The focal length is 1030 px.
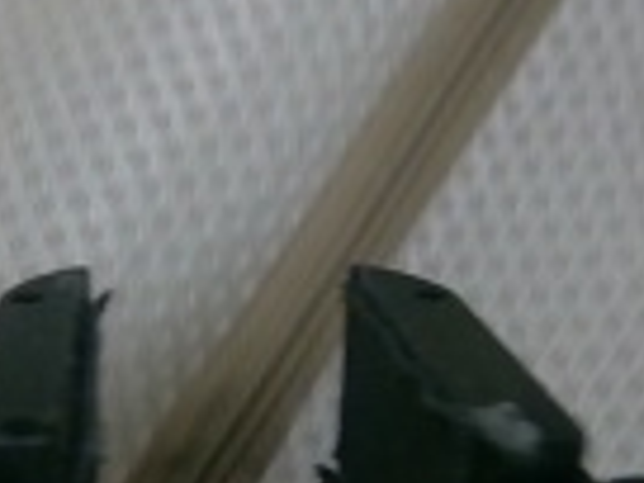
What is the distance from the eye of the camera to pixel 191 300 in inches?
5.05

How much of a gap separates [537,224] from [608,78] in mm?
25

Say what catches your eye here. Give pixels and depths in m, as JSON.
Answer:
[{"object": "strip", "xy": [456, 116], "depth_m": 0.144}]

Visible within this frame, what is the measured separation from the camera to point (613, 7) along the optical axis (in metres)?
0.157

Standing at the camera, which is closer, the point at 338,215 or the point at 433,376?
the point at 433,376

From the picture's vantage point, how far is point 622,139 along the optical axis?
0.151 metres

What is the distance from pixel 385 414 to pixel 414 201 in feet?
0.180

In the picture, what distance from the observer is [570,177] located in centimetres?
14.6

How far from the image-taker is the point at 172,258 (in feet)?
0.419

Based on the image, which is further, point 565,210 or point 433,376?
point 565,210

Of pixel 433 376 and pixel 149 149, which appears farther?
pixel 149 149

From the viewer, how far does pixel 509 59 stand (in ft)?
0.488

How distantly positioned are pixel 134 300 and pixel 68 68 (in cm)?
3.6

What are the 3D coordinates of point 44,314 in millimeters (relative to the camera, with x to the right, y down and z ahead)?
(-25, 7, 90)

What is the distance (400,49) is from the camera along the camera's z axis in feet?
0.472

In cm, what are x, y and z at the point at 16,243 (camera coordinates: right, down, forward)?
(-3.8, 0.0, 12.5)

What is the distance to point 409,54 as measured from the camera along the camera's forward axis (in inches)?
5.68

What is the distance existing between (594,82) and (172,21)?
5.9 cm
